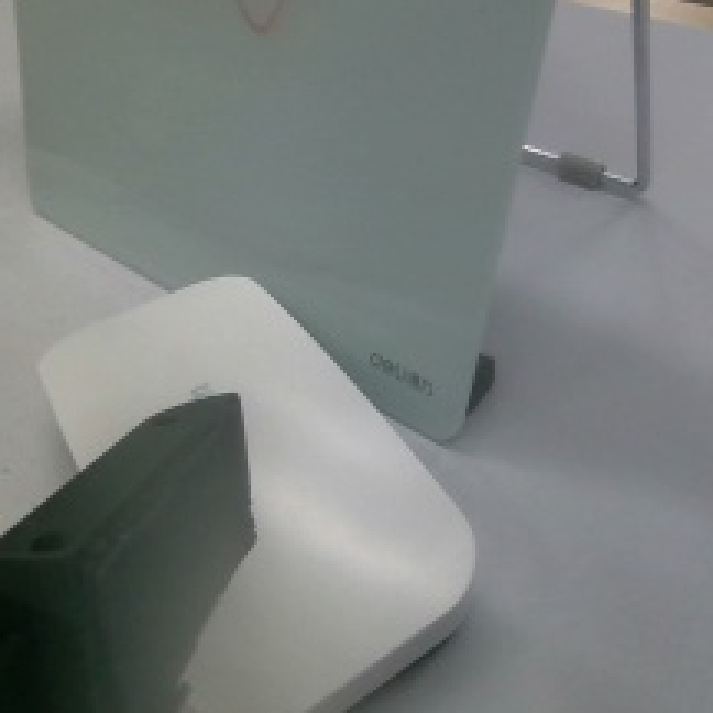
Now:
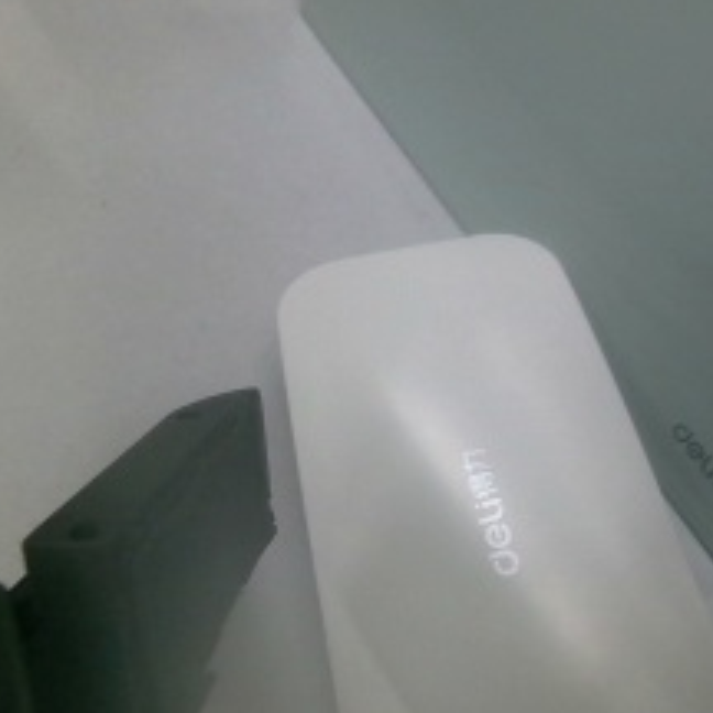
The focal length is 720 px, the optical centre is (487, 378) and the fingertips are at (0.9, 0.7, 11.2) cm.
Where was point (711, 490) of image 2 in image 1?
[406, 387]
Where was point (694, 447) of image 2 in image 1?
[387, 364]
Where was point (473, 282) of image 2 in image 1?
[190, 311]
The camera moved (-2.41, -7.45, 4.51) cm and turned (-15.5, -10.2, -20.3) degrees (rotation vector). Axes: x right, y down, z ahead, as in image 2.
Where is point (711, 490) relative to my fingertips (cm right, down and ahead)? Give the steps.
Same point in image 1: (406, 387)
Lens distortion: small
Without the rotation = (406, 387) rotated by (15.5, 10.2, 20.3) degrees = (569, 185)
Disparity in y = 185 - 490 = -305 px
Pixels from centre = 185 - 378 = -193 px
Depth = (focal length · move down - pixels from centre · move ahead) / disparity = (720 · (-7.45) - (-193) · 4.51) / (-305) = (-5364 - (-870.43)) / (-305) = -4493.57 / (-305) = 14.7 cm
Right of the camera = (x - centre x) · depth / focal length = (711 - 487) · 14.7 / 720 = 4.6 cm
Down from the camera = (y - centre y) · depth / focal length = (490 - 378) · 14.7 / 720 = 2.3 cm
Offset = (right, down, depth) - fingertips = (4.6, 2.3, 14.7) - (0.9, 0.7, 11.2) = (3.7, 1.6, 3.5) cm
Between the fingers? no
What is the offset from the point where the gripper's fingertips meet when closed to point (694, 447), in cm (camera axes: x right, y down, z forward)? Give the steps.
Same point in image 1: (387, 364)
Lens distortion: small
Without the rotation = (387, 364) rotated by (15.5, 10.2, 20.3) degrees = (559, 155)
Disparity in y = 155 - 447 = -292 px
Pixels from centre = 155 - 378 = -223 px
Depth = (focal length · move down - pixels from centre · move ahead) / disparity = (720 · (-7.45) - (-223) · 4.51) / (-292) = (-5364 - (-1005.73)) / (-292) = -4358.27 / (-292) = 14.9 cm
Right of the camera = (x - centre x) · depth / focal length = (694 - 487) · 14.9 / 720 = 4.3 cm
Down from the camera = (y - centre y) · depth / focal length = (447 - 378) · 14.9 / 720 = 1.4 cm
Offset = (right, down, depth) - fingertips = (4.3, 1.4, 14.9) - (0.9, 0.7, 11.2) = (3.4, 0.7, 3.7) cm
Between the fingers? no
